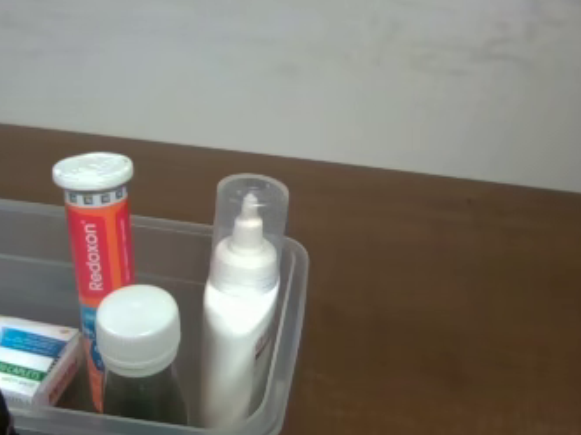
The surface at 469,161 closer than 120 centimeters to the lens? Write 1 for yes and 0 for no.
1
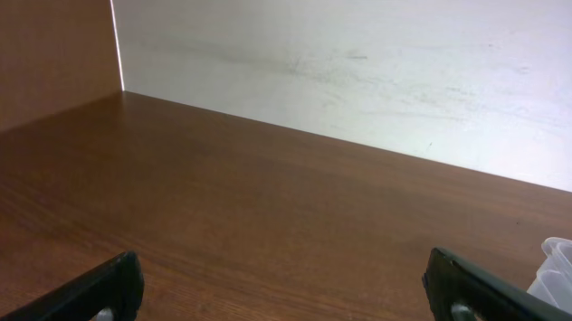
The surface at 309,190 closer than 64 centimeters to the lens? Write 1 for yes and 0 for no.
1
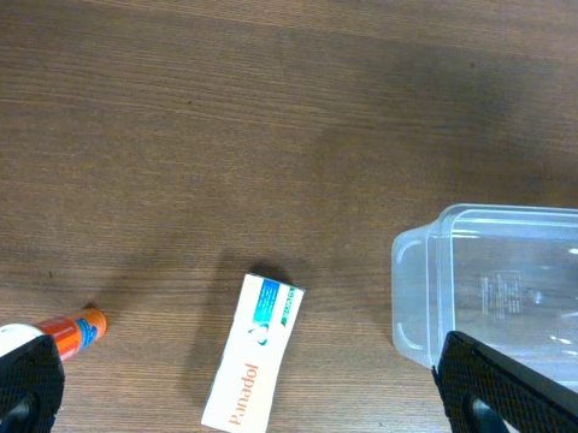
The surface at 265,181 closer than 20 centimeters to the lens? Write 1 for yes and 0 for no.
0
